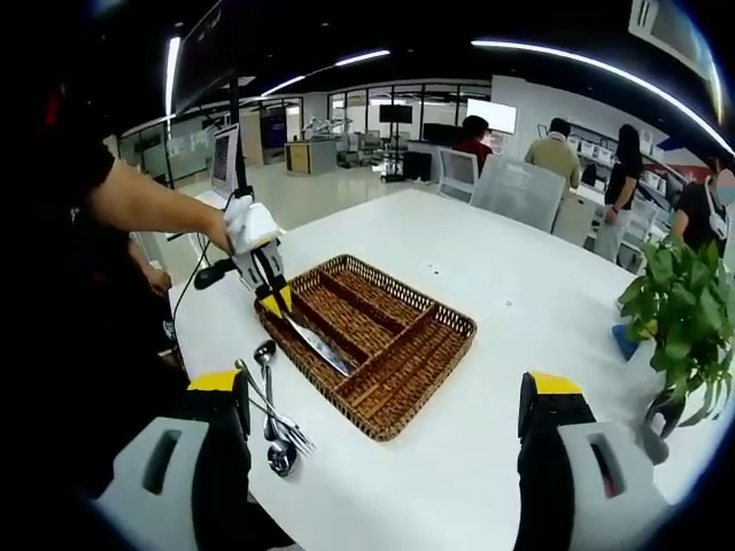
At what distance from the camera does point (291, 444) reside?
0.243m

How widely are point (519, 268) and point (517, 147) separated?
15.510 ft

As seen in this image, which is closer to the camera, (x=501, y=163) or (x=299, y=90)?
(x=501, y=163)

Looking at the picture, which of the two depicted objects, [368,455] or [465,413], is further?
[465,413]

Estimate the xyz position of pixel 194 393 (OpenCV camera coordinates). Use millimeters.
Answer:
(-76, 51, 67)

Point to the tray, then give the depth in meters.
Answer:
(408, 356), 0.385 meters

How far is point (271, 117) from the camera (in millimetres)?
5227

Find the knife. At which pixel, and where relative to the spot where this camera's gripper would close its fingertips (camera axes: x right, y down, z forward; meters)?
[320, 347], offset (-0.111, 0.077, 0.256)

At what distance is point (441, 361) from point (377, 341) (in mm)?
117

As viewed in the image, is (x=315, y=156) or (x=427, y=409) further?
(x=315, y=156)

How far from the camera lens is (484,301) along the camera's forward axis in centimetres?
51.3

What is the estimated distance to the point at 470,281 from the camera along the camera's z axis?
577 mm

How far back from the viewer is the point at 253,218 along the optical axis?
0.991ft

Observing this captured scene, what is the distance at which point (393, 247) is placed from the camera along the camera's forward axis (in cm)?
71.5

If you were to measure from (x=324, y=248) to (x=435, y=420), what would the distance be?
0.552 metres

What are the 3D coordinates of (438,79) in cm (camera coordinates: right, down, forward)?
(143.6, -471.0, 456.1)

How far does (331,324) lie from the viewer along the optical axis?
39.5cm

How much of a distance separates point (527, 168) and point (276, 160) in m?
6.588

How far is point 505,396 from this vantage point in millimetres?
312
